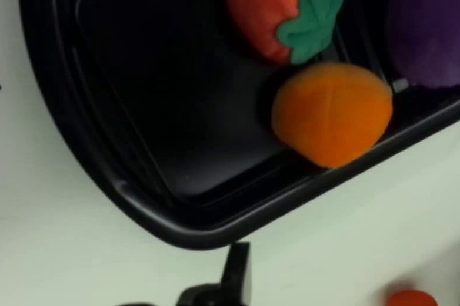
### Is the width of the orange plush fruit seen at (x=333, y=101) shorter than 0.96 inches?
no

### If the robot picked up the orange plush fruit seen at (x=333, y=101), which way would it have to carry it in the image to reach the bulging purple plush fruit seen at (x=456, y=29), down or up?
up

### To bring the orange plush fruit seen at (x=333, y=101) to the bulging purple plush fruit seen at (x=456, y=29), is the motion to the right or to the left in the image?
right

